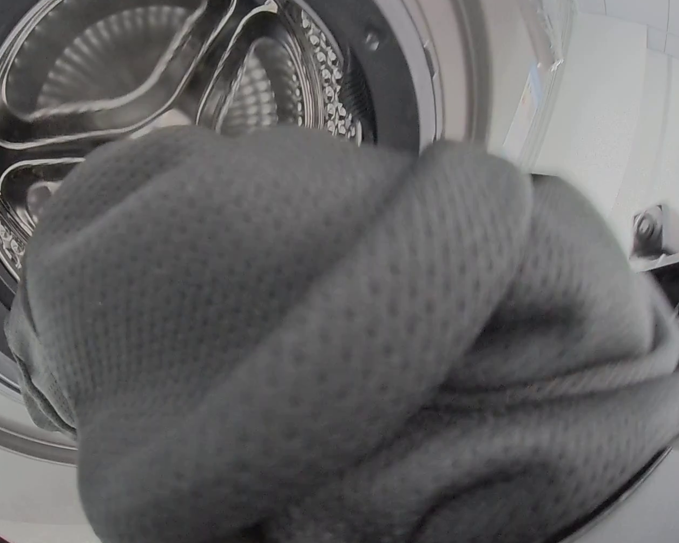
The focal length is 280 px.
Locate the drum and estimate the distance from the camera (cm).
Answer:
(115,59), 20.5 cm

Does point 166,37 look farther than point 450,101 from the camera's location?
Yes

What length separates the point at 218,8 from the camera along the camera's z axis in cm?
24.6

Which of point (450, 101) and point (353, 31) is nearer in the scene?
point (353, 31)

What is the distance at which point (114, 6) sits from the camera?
16.9cm

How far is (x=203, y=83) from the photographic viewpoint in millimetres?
281

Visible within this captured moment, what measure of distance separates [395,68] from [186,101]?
0.280m

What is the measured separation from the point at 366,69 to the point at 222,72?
9.93 inches

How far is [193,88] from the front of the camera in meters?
0.276

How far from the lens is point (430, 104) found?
0.162 meters

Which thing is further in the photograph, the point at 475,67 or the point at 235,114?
the point at 235,114

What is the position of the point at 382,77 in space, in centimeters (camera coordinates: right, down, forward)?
(3.3, -12.2, 15.7)

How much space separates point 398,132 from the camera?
18.3cm

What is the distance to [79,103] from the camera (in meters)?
0.204

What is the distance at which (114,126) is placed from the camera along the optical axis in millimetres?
244

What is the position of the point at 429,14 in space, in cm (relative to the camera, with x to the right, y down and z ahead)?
(6.5, -15.2, 12.9)

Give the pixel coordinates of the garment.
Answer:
(319,341)

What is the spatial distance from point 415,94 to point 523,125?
0.194m

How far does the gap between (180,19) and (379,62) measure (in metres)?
0.297
